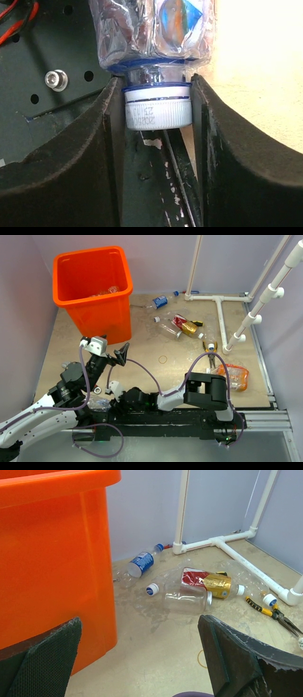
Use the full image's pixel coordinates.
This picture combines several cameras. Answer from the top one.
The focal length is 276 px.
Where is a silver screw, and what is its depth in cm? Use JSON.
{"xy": [54, 80], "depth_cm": 17.4}
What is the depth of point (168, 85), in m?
0.138
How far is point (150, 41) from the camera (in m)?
0.133
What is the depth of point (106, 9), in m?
0.138
